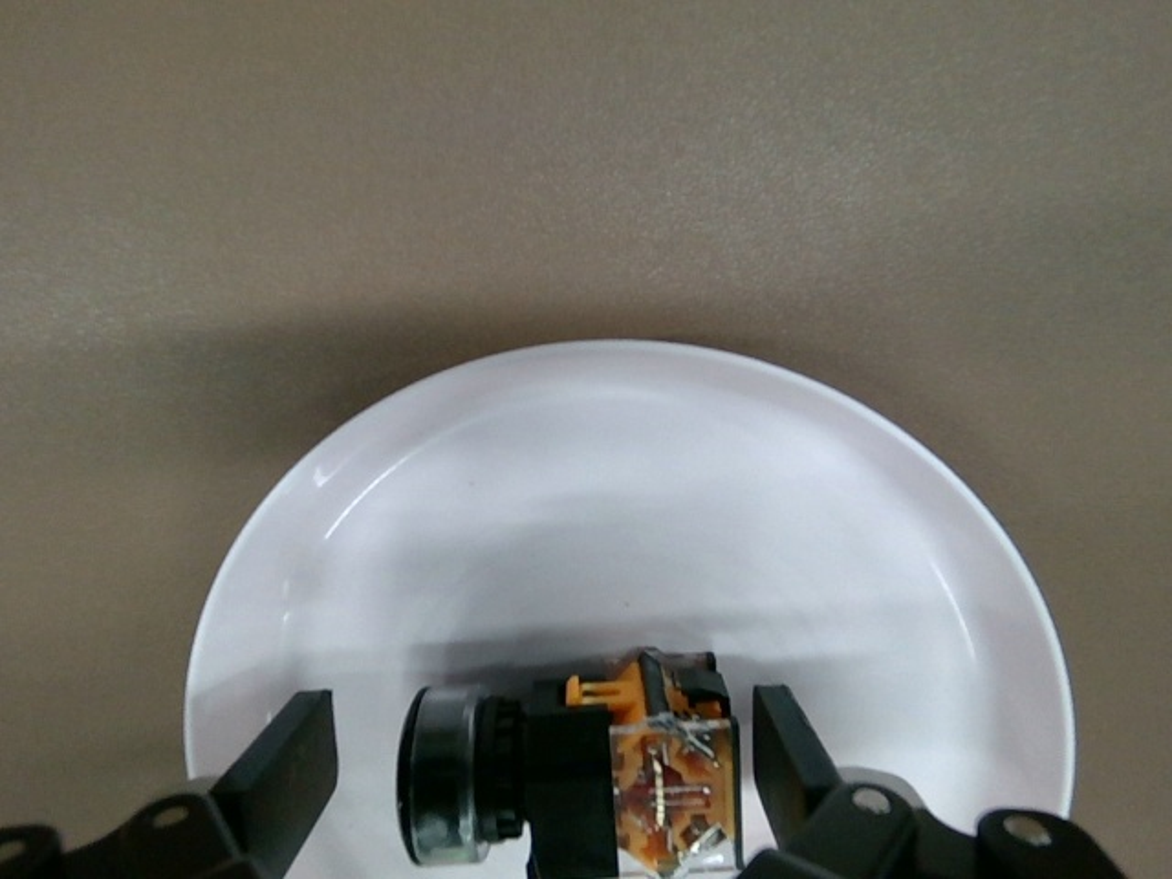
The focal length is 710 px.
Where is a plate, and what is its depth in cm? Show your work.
Position in the image: (552, 508)
Edges: (199, 631), (1024, 567)
Size in pixels = √((1024 − 199)² + (631 − 567)²) = 827 px
Actual size ≈ 17.3 cm
Depth = focal length × actual size / size in pixels = 710 × 17.3 / 827 = 14.9 cm
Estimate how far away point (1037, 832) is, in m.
0.093
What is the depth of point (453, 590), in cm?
16.4
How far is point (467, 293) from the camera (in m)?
0.152
